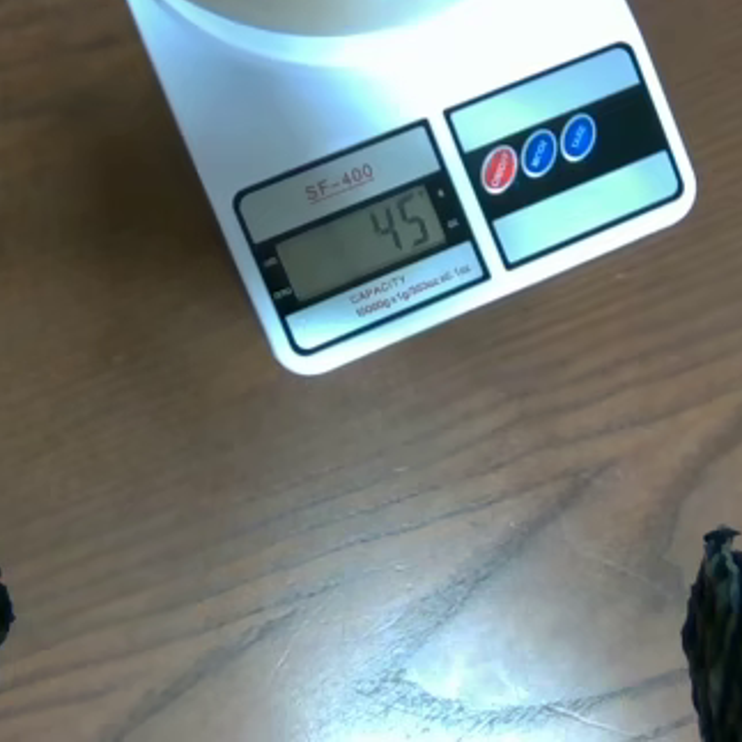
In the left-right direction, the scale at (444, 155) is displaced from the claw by 31 millimetres right.
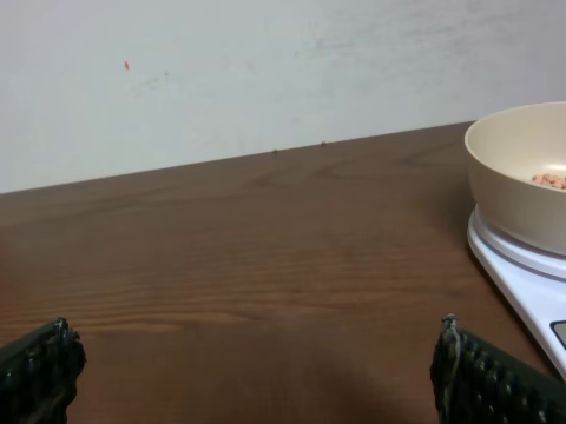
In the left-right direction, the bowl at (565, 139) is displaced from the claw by 272 millimetres right.
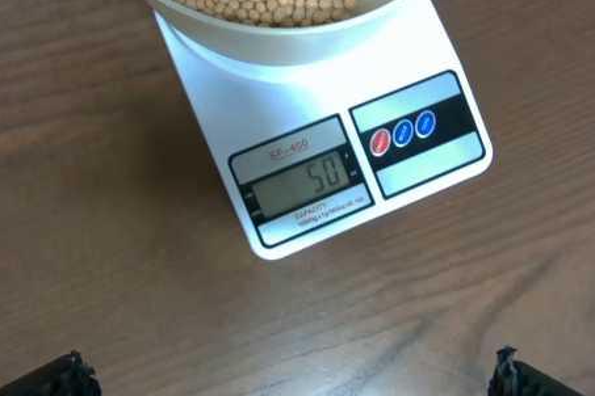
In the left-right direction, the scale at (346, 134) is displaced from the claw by 29 millimetres right.
